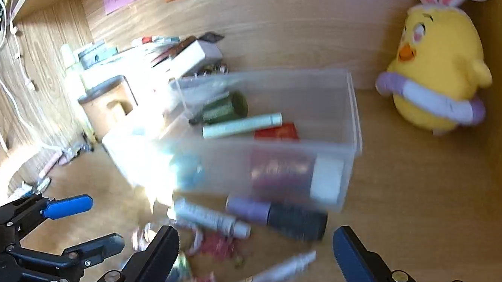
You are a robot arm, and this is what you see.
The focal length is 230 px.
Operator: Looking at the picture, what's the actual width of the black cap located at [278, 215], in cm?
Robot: 2.5 cm
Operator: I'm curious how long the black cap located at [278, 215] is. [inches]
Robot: 1.8 in
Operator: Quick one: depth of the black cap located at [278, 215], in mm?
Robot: 179 mm
